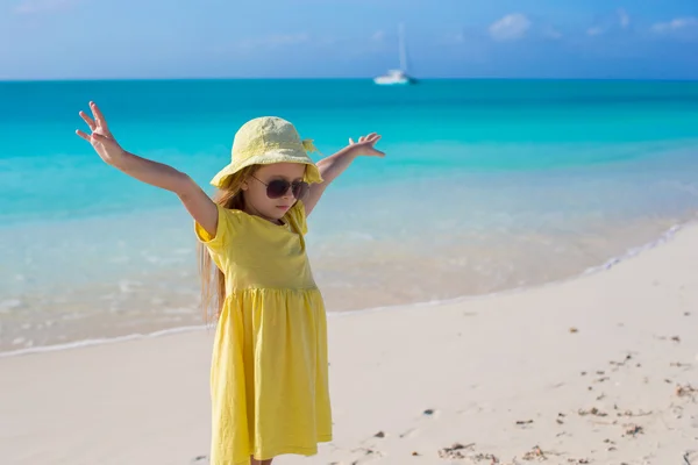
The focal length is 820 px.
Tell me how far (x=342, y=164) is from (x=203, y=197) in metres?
0.82

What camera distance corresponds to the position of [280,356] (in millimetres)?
2512

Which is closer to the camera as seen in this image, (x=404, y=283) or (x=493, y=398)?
(x=493, y=398)

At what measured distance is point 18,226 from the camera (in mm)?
10297

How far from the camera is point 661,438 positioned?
11.6 ft

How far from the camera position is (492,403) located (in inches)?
163

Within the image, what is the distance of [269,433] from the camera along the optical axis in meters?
2.50

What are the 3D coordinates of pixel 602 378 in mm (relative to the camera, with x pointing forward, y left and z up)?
(4418, -1364, -787)

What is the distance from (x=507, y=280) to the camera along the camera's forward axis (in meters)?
7.16

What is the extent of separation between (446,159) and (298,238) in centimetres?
1654

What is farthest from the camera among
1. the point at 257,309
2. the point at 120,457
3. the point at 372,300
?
the point at 372,300

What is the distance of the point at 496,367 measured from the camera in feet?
15.5

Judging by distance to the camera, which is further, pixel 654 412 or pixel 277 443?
pixel 654 412

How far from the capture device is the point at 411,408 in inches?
163

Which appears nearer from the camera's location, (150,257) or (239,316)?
(239,316)

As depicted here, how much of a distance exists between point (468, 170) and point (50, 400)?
1331 centimetres

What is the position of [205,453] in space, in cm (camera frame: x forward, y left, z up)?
(370, 65, -100)

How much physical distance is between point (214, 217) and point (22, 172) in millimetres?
15226

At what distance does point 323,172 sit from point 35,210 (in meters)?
9.41

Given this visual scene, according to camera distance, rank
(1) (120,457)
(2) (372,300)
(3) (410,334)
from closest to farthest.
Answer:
(1) (120,457)
(3) (410,334)
(2) (372,300)

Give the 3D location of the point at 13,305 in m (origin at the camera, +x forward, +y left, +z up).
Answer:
(6.45, 2.64, -0.57)

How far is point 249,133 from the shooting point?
258 centimetres

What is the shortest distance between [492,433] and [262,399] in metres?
1.62
